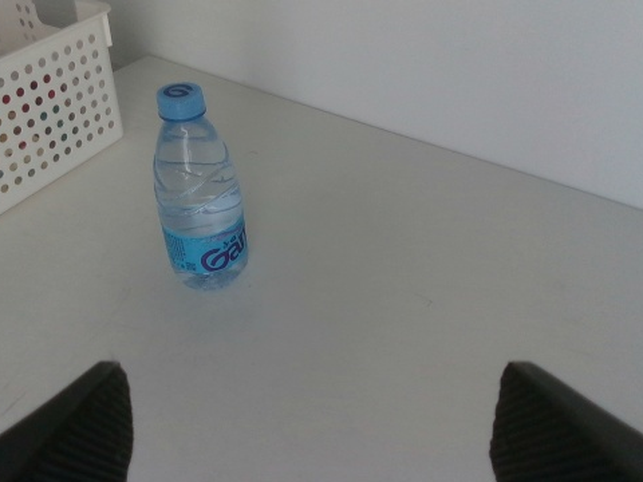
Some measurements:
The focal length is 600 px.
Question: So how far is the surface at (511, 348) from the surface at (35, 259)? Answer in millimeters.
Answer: Approximately 395 mm

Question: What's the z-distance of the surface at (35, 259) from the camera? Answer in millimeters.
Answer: Approximately 515 mm

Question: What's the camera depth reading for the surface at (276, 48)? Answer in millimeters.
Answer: Approximately 705 mm

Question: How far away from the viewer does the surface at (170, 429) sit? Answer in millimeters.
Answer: Approximately 381 mm

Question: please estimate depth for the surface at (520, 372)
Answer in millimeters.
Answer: Approximately 112 mm

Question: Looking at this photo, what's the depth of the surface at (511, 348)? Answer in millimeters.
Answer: Approximately 432 mm

